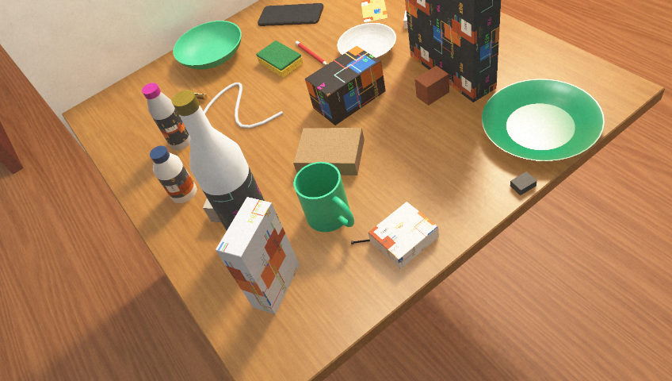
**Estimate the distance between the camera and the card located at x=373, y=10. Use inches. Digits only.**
49.5

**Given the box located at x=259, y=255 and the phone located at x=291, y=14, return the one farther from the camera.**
phone

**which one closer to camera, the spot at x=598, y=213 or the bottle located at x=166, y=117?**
bottle located at x=166, y=117

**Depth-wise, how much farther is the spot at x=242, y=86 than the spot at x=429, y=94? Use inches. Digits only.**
6.0

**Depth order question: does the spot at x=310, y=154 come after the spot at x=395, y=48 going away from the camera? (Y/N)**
N

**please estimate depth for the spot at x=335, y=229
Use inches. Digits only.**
35.2

